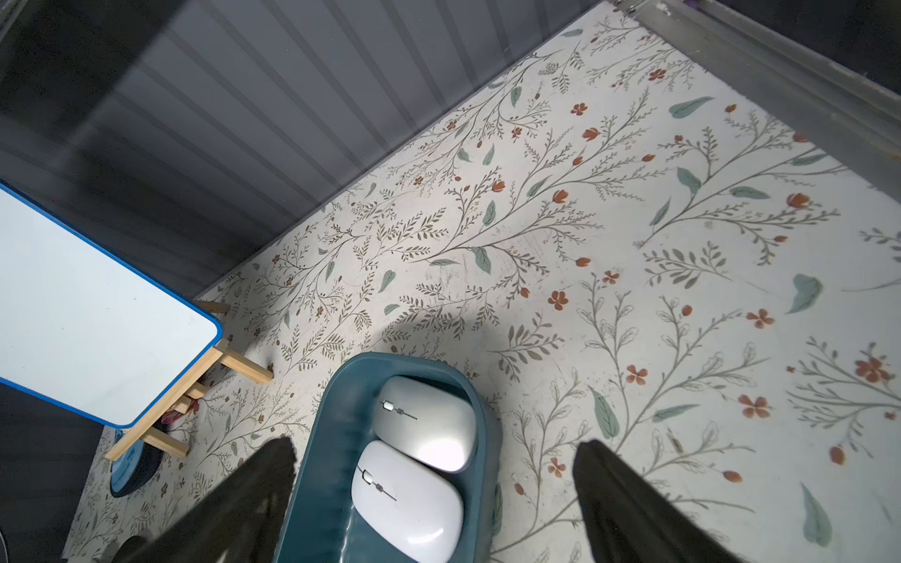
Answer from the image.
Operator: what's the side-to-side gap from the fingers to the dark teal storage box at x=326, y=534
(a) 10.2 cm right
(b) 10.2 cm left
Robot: b
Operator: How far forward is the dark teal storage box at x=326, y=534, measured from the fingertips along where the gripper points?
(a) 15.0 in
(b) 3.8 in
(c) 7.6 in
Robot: b
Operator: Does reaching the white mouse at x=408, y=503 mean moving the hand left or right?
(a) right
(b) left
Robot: b
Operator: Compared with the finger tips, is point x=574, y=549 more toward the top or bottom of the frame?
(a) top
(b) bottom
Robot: b
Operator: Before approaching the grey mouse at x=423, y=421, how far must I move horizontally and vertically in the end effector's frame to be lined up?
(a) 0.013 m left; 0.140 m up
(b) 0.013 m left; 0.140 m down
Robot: b
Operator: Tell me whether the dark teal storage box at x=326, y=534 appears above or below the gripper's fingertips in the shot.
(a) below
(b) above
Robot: a
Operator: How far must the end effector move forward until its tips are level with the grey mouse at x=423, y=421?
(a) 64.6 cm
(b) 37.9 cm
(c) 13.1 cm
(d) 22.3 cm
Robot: c
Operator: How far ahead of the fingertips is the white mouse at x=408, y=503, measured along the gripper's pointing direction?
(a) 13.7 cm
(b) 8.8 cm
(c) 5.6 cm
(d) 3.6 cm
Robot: b
